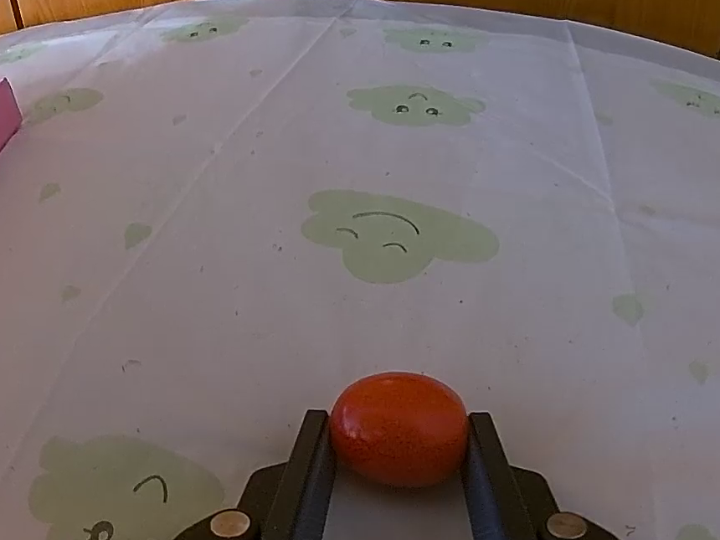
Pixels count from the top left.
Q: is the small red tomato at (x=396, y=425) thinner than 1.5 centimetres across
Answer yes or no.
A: no
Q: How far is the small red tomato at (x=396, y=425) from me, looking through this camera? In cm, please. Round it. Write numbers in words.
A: eleven centimetres
